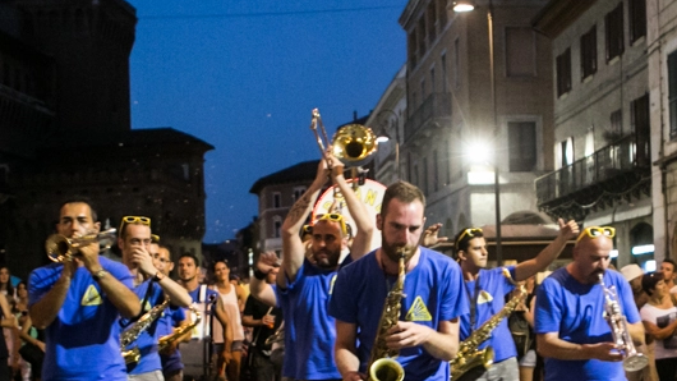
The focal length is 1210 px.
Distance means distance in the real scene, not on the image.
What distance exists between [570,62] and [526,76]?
9.53 meters

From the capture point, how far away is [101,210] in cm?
7272

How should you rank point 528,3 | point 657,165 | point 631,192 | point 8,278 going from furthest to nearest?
1. point 528,3
2. point 631,192
3. point 657,165
4. point 8,278

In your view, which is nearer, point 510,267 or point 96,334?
point 96,334

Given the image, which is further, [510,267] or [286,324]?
[510,267]

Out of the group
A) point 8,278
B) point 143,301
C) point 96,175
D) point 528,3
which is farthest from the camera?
point 96,175

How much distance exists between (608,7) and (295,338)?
86.4 feet

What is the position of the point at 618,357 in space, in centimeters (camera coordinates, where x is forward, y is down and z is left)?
(600, 82, -138)

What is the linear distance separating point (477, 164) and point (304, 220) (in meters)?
37.6

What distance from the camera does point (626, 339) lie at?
615cm

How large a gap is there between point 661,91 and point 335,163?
1753cm

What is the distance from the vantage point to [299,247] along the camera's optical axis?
6.55 metres

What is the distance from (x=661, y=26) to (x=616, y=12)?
8.23m

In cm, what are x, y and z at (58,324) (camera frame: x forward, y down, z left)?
(602, 67, 141)

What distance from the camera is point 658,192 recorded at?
23102 millimetres

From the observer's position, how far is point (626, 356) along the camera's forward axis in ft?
19.9

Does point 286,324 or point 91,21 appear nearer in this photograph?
point 286,324

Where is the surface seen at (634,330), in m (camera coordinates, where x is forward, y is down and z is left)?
(6.37, 0.73, -1.55)

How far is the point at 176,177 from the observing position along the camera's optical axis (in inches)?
3049

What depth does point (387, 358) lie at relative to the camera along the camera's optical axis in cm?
456

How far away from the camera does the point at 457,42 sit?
46.1 meters

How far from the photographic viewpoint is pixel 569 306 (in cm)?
634

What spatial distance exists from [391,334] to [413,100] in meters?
54.9
